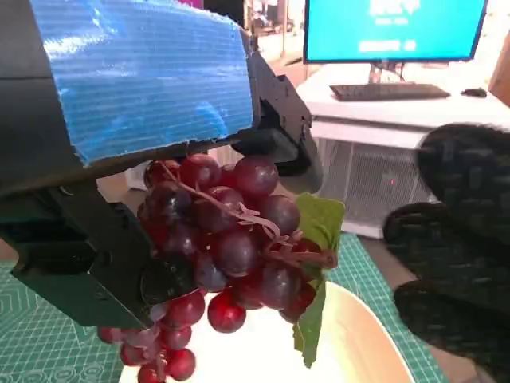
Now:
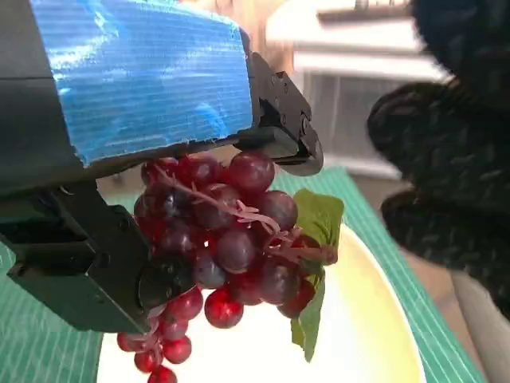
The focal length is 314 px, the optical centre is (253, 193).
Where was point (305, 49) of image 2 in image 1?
[322, 119]
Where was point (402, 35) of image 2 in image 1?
[413, 110]
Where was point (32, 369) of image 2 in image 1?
out of view
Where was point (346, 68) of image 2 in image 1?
[359, 137]
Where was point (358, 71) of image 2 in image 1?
[371, 140]
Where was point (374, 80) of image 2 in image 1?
[387, 149]
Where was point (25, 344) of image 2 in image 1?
out of view
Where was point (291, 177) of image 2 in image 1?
hidden
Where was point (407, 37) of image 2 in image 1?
[418, 113]
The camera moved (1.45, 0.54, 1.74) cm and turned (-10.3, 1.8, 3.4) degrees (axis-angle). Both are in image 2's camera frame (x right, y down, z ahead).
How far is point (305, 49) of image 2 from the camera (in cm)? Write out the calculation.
Same point in image 1: (322, 119)
Lens distortion: small
With the camera's turn undone = (322, 119) rotated by (10.3, -1.8, -3.4) degrees = (309, 53)
Parallax in x = 309 - 305 = 4 px, too small to triangulate
Depth ≈ 109.9 cm
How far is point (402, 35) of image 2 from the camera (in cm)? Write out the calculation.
Same point in image 1: (413, 110)
Lens distortion: small
With the camera's turn undone = (413, 110) rotated by (10.3, -1.8, -3.4) degrees = (404, 38)
Parallax in y = 38 - 35 = 3 px, too small to triangulate
Depth ≈ 100.5 cm
